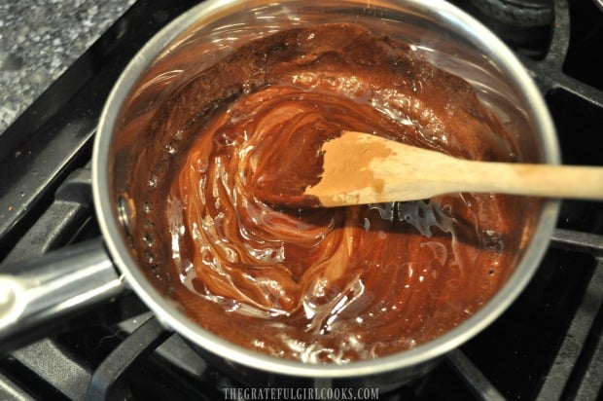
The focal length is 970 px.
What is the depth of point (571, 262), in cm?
37.9
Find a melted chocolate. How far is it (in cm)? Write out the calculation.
Position in the image: (321, 249)
Edges: (140, 167), (519, 240)
Span in pixels = sqrt((519 - 140)**2 + (240 - 167)**2) = 386 px
Actual span ~ 15.0 cm
Distance = focal length * actual span / span in pixels = 970 * 15.0 / 386 = 37.7 cm
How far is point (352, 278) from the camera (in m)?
0.366
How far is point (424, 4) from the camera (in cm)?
35.6
